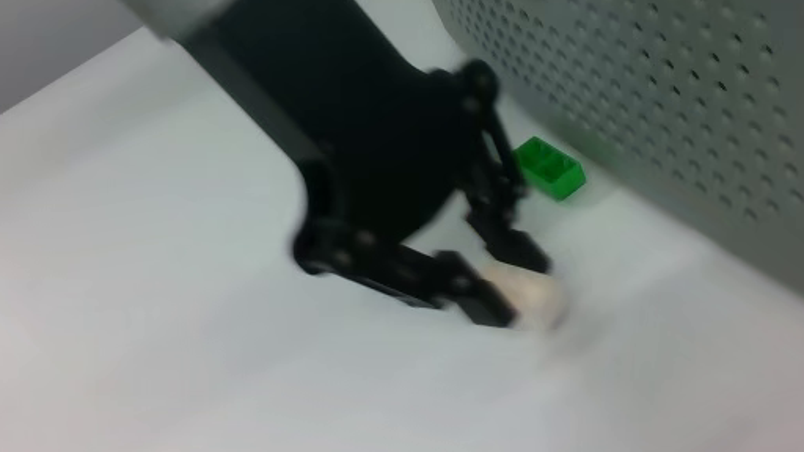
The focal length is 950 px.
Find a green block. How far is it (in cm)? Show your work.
Pixel: (548, 168)
Edge pixels: (537, 187), (559, 151)
Apparent size = √((559 − 537)² + (187 − 151)²) = 42 px
Real size ≈ 1.8 cm
Depth = focal length × real size / apparent size = 950 × 1.8 / 42 = 40.7 cm
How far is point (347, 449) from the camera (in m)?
0.340
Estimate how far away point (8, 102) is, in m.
0.799
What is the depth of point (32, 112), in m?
0.677
